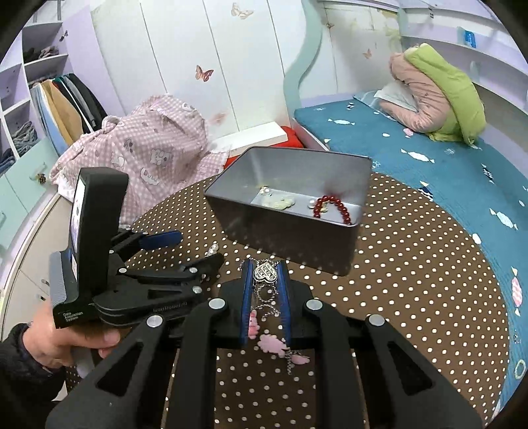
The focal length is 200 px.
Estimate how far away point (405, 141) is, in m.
0.797
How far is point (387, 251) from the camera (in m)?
0.173
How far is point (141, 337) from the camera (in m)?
0.049
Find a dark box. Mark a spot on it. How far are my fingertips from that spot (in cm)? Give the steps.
Where the fingertips would meet: at (265, 271), depth ≈ 12.9 cm
Dark box: at (305, 175), depth ≈ 22.9 cm
Forward = object depth − fingertip depth = 22.9 − 12.9 = 10.0 cm
Right of the fingertips ≈ 4.7 cm
Down from the fingertips ≈ -8.2 cm
Distance = √(forward² + right² + down²) = √(10.0² + 4.7² + (-8.2)²) = 13.8 cm
